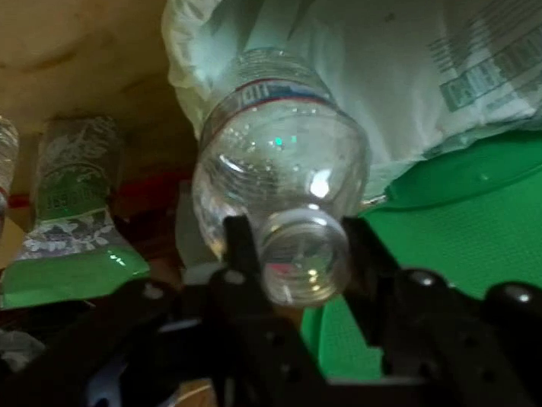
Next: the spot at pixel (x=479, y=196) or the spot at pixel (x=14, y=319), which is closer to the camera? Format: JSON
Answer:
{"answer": "spot at pixel (x=479, y=196)"}
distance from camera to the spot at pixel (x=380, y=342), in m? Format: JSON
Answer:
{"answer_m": 0.14}
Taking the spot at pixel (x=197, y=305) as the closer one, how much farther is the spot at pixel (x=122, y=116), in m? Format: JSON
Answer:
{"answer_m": 0.47}
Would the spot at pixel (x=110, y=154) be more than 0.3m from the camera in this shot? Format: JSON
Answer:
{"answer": true}
